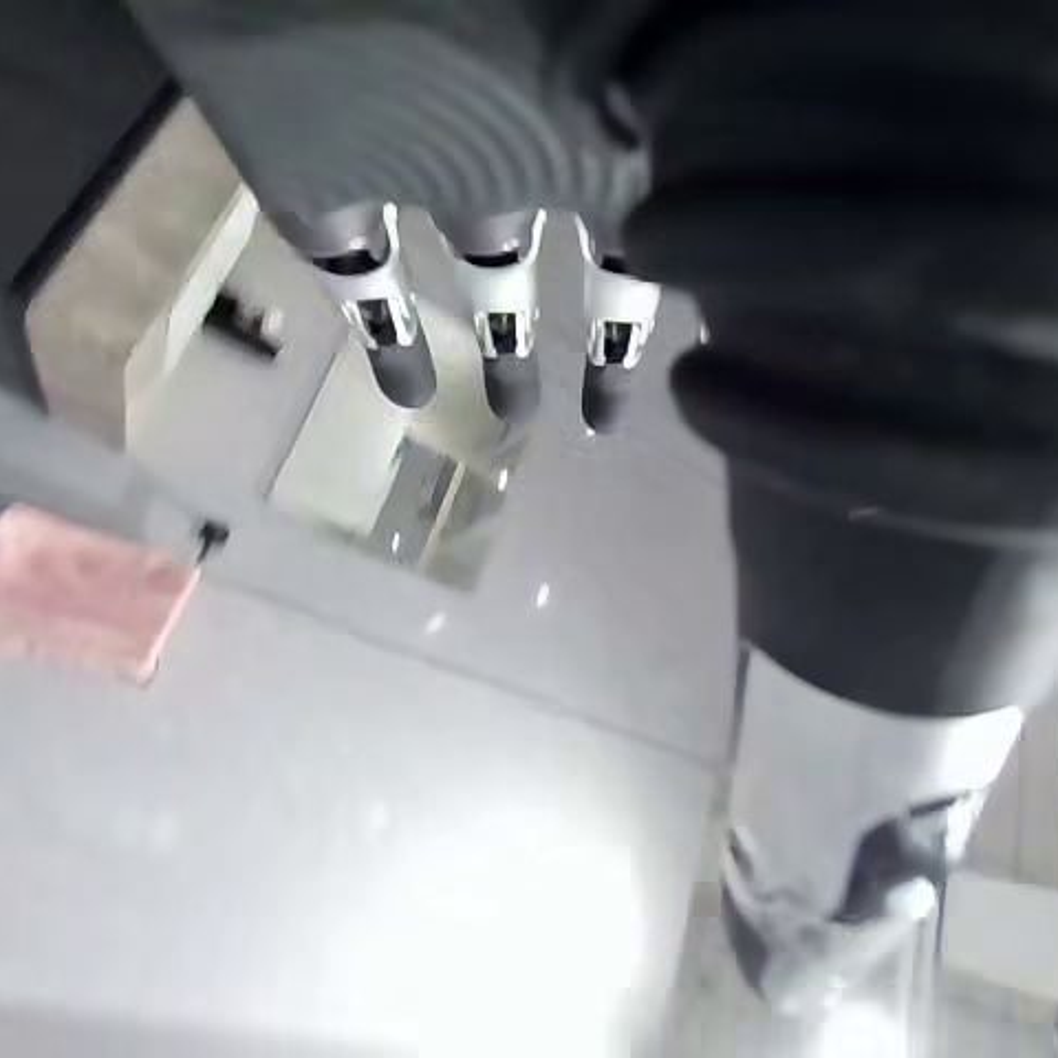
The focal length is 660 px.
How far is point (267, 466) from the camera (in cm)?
143.6
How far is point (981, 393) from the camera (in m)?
0.057
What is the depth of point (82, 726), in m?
1.204
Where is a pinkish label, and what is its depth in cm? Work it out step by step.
Pixel: (65, 618)
Edge pixels: (53, 663), (95, 532)
Size in pixels = sqrt((95 - 53)^2 + (663 - 532)^2) = 138 px
True size: about 24.0 cm
Depth = focal length * true size / size in pixels = 660 * 24.0 / 138 = 114.8 cm
